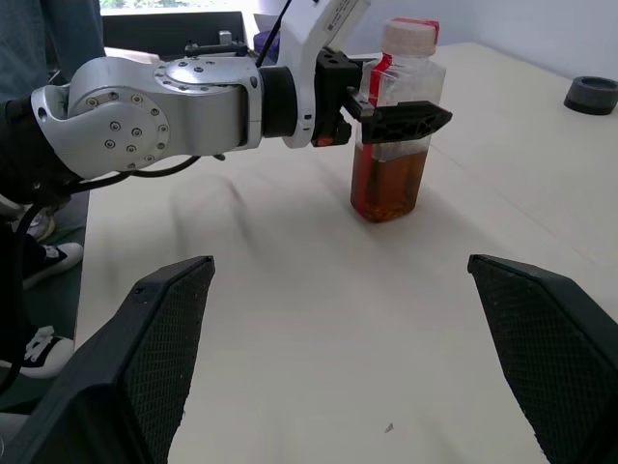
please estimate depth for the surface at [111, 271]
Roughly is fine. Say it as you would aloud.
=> twelve inches
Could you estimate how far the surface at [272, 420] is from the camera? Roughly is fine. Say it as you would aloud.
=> eight inches
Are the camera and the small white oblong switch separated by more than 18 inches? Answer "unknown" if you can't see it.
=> unknown
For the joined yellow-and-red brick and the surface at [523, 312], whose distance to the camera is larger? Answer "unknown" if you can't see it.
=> unknown
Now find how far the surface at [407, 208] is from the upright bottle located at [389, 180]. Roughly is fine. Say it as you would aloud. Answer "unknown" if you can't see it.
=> two inches
